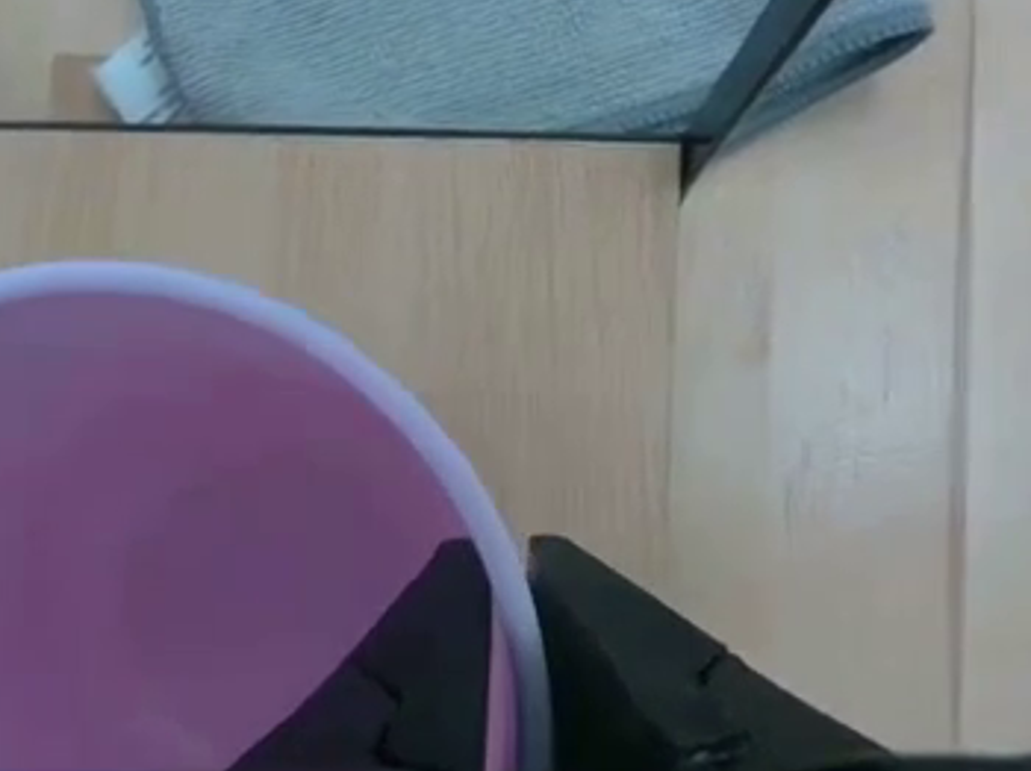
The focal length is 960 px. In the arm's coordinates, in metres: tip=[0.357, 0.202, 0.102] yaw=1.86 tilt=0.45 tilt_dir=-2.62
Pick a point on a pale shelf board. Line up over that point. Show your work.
Pale shelf board: at (195, 198)
Where the gripper would land: (505, 525)
Error right in the image ≈ -0.059 m
Error up in the image ≈ 0.065 m
Image right, in the arm's axes = (cos(yaw), sin(yaw)) = (cos(1.86), sin(1.86)) = (-0.285, 0.958)
Image up, in the arm's axes = (-sin(yaw), cos(yaw)) = (-0.958, -0.285)
Move = error right × image right + error up × image up = -0.059 × (-0.285, 0.958) + 0.065 × (-0.958, -0.285) = (-0.045, -0.075) m
New position = tip + move = (0.357, 0.202) + (-0.045, -0.075) = (0.312, 0.127) m
Length of the move = √((-0.045)² + (-0.075)²) = 0.087 m
Lined up to begin with (within 0.02 m)? 0.087 ≥ 0.02, so no
